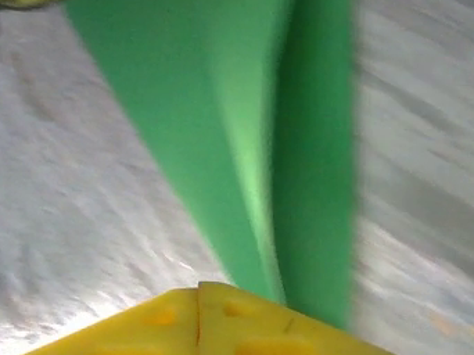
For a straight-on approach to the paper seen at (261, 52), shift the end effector two centimetres right and three centimetres up.
